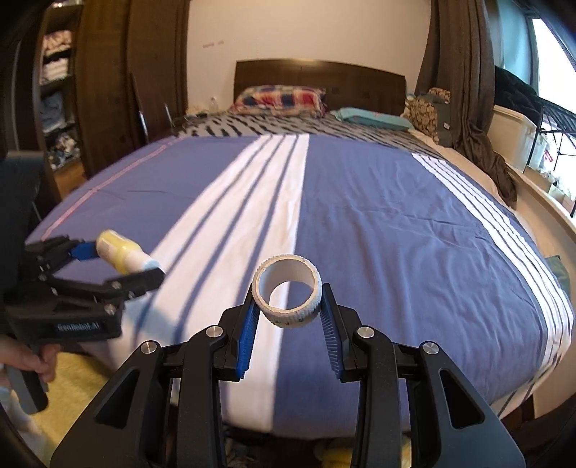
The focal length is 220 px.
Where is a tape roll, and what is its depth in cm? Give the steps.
Pixel: (280, 269)
Edges: (286, 254), (286, 327)
Apparent span = 327 - 254 = 73 px
Actual span ~ 3.6 cm
Depth = focal length * actual span / apparent span = 220 * 3.6 / 73 = 10.8 cm
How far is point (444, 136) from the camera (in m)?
1.116
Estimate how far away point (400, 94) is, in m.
1.427
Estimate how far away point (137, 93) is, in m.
1.080
